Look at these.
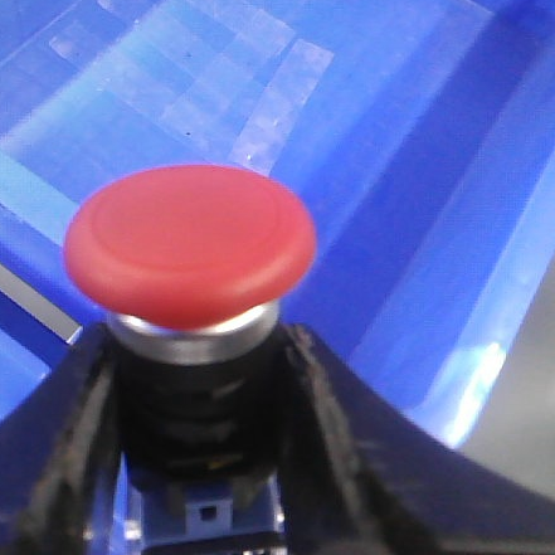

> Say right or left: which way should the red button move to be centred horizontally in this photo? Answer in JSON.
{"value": "right"}
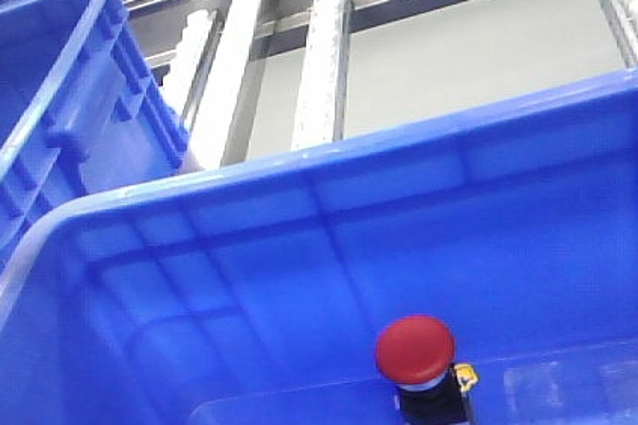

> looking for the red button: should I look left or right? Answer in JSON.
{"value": "right"}
